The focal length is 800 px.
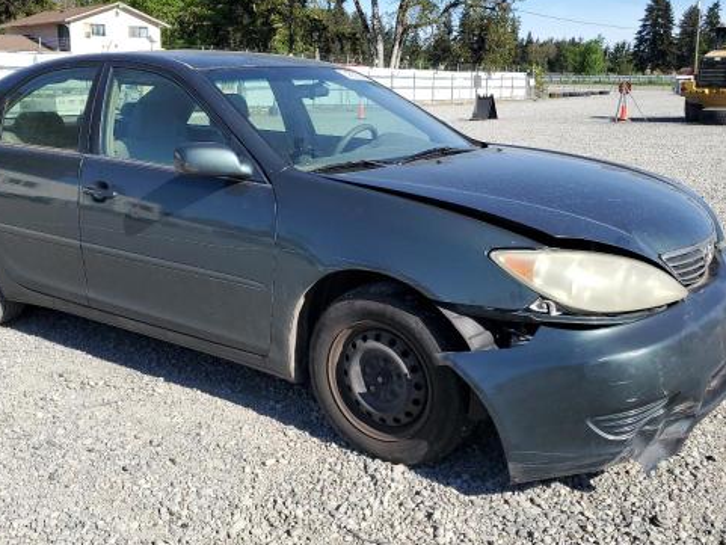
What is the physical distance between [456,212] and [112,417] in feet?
6.25

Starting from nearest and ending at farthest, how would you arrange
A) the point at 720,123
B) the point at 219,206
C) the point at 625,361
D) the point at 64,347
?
1. the point at 625,361
2. the point at 219,206
3. the point at 64,347
4. the point at 720,123

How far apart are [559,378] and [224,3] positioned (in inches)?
2326

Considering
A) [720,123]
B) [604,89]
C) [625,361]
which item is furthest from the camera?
[604,89]

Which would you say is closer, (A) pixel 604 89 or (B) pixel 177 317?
(B) pixel 177 317

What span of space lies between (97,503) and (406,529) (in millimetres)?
1162

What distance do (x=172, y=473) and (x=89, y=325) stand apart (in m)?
2.12

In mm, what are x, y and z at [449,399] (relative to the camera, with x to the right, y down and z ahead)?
(316, 468, 2974)

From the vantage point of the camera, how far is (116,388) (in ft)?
13.1

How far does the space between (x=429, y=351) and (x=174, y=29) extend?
6893 cm

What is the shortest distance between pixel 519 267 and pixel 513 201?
39 cm

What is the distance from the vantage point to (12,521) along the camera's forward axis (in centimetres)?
283

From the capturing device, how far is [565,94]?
59.7 metres

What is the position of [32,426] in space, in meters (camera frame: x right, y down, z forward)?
(-1.52, 0.71, 3.59)

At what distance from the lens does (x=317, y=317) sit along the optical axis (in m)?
3.38

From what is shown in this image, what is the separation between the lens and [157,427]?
358 cm

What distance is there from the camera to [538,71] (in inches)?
2109

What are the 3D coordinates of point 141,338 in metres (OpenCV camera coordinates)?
(-1.33, 0.40, 4.73)

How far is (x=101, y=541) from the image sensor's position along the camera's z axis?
273 cm

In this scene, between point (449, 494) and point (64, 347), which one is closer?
point (449, 494)

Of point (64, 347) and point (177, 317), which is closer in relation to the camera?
point (177, 317)

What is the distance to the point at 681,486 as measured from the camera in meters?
3.12

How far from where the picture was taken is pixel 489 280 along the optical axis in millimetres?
2810
